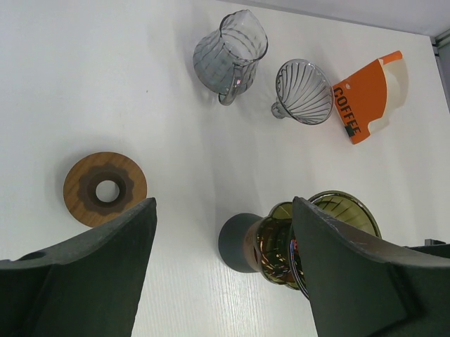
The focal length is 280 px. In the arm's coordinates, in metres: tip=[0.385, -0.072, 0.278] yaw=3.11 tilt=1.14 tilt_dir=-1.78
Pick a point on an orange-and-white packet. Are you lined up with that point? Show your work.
Orange-and-white packet: pixel (368, 96)
Spot straight below the gripper: (160, 222)
Error right in the picture: about 0.341 m
Error up in the picture: about 0.218 m
Picture right, in the arm's axes = (cos(yaw), sin(yaw)) = (cos(3.11), sin(3.11)) = (-1.000, 0.032)
Picture up, in the arm's axes = (-sin(yaw), cos(yaw)) = (-0.032, -1.000)
Move = error right * picture right + error up * picture up = 0.341 * (-1.000, 0.032) + 0.218 * (-0.032, -1.000) = (-0.348, -0.207) m
New position = tip + move = (0.385, -0.072) + (-0.348, -0.207) = (0.037, -0.279) m
Length of the move = sqrt((-0.348)^2 + (-0.207)^2) = 0.405 m
Lined up (within 0.02 m)? 0.405 >= 0.02, so no
